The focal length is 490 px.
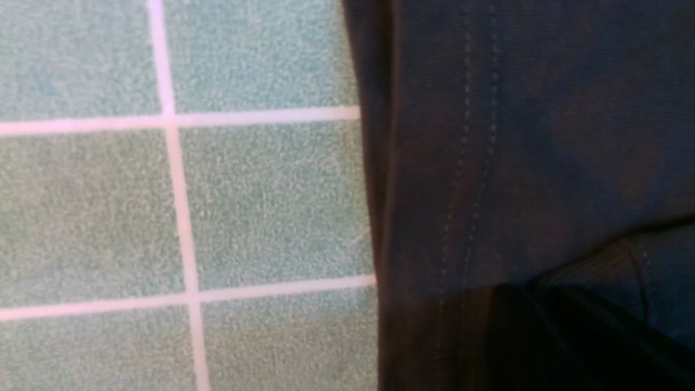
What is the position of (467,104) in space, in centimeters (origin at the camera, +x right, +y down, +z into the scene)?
(2.4, -2.0, 10.0)

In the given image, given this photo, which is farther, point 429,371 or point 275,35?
point 429,371

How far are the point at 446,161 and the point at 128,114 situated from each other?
0.212 feet

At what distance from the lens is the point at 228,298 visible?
0.365 ft

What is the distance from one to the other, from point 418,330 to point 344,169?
4.1 centimetres

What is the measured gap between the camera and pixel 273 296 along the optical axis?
113 mm

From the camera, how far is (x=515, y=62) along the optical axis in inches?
3.92

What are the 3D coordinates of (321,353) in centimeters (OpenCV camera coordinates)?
(-0.7, 3.7, 11.9)

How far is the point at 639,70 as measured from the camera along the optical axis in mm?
104

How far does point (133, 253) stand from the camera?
0.105 metres

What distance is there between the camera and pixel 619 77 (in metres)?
0.104

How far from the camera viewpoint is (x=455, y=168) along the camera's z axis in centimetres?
10.3

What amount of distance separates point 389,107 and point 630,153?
5.5cm

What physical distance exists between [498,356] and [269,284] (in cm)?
5.3

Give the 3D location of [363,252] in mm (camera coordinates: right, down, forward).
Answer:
(3, 12, 112)

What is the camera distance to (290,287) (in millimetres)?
113

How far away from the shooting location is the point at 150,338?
0.366 feet

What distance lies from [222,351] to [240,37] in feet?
0.229

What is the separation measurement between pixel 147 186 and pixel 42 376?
2.03 inches
